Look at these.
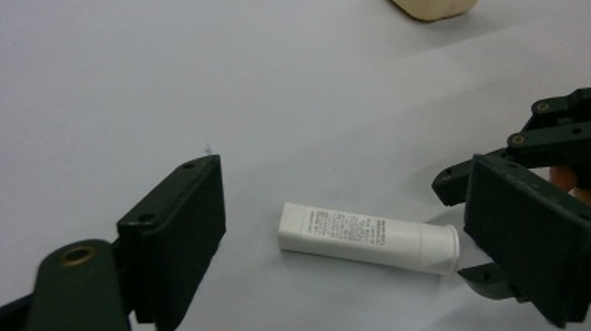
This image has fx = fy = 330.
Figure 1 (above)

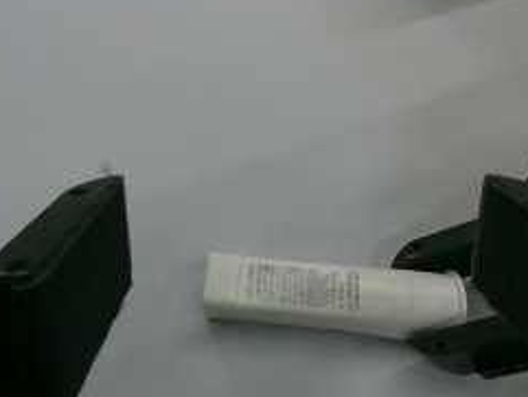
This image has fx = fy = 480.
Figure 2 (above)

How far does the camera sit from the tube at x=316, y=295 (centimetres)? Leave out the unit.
16.0
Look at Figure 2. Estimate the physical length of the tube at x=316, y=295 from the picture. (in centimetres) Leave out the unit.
8.8
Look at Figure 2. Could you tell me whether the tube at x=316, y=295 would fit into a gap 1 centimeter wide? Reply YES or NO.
NO
